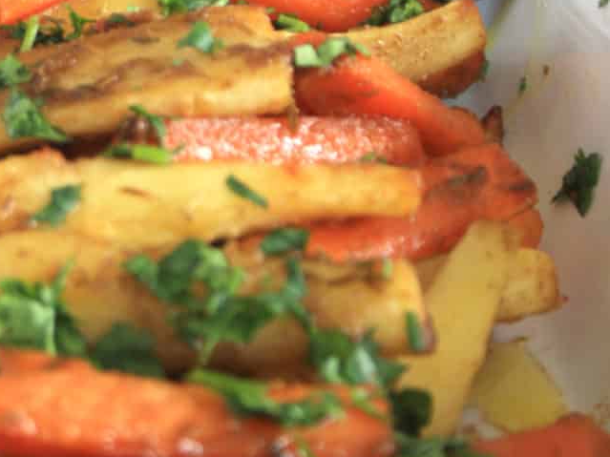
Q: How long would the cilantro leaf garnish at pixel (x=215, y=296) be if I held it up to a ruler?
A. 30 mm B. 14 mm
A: A.
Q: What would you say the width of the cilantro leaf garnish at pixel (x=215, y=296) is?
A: 17 mm
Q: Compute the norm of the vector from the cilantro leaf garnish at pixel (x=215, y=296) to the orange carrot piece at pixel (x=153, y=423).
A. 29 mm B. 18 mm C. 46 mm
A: A.
